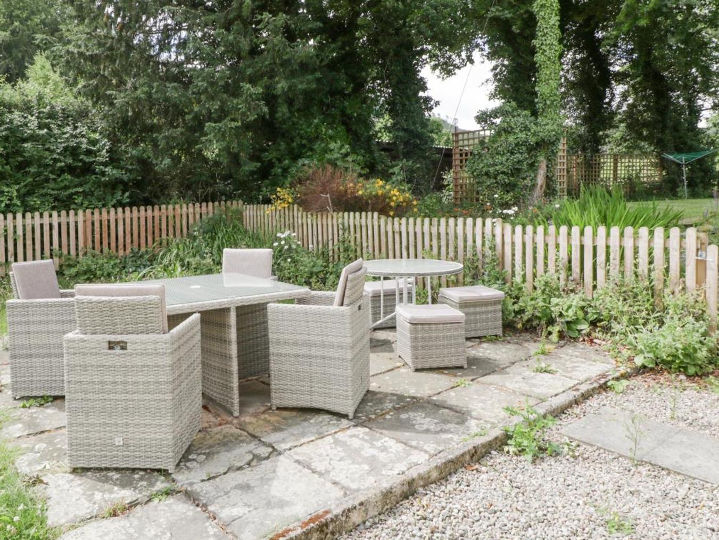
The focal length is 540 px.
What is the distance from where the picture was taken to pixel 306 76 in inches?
373

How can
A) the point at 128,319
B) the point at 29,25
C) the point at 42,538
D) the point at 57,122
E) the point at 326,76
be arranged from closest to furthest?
the point at 42,538
the point at 128,319
the point at 57,122
the point at 326,76
the point at 29,25

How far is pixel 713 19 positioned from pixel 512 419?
1416 cm

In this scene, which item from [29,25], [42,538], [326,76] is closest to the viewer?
[42,538]

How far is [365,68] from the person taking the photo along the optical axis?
11.9 meters

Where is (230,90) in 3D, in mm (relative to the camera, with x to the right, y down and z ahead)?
(-2246, -3119, 8990)

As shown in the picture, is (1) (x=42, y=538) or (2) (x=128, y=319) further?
(2) (x=128, y=319)

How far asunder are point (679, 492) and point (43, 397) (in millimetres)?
3678

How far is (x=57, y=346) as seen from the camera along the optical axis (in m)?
3.46

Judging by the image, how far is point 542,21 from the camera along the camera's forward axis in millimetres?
12483

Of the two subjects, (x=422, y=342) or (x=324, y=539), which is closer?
(x=324, y=539)

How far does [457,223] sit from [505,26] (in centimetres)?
1203

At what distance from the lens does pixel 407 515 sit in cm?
246

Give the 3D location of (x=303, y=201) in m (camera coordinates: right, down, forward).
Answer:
(-0.88, -1.08, 8.20)

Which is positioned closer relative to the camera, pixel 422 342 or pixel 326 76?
pixel 422 342

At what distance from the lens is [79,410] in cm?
261

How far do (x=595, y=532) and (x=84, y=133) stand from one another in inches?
368

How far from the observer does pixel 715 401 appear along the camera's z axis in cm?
381

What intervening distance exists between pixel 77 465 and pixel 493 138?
1132 cm

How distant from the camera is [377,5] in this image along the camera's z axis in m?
11.1

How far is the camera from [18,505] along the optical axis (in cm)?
229

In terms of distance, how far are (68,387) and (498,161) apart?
10.8m

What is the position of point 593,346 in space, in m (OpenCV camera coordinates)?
(2.01, 0.64, 4.94)
